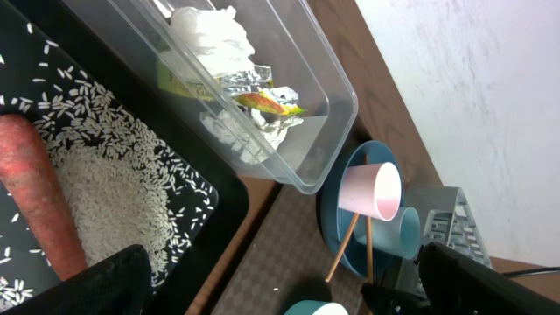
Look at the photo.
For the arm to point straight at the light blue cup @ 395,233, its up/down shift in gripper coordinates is 0.194 m down.
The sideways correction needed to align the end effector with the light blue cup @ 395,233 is 0.158 m right.
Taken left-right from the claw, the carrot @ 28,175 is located 0.157 m left.
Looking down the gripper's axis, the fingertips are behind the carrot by 0.081 m.
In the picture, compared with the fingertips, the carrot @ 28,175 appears higher.
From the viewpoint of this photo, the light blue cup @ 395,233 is 0.393 m away.
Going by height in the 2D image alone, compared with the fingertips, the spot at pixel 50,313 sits lower.
